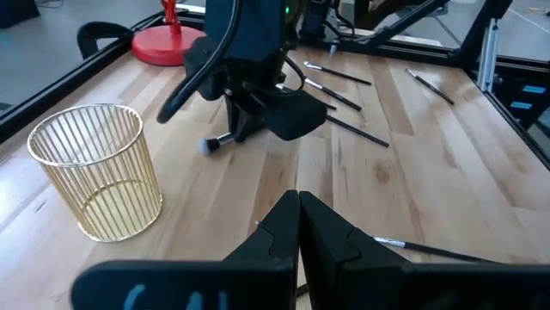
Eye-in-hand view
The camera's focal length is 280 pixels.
### In this view, is the dark handle at <325, 89> located to the right of the fingertips?
A) Yes
B) No
A)

### If I jog the gripper right, will it be heading away from the thin dark stick at <354, 129>?
A) Yes
B) No
B)

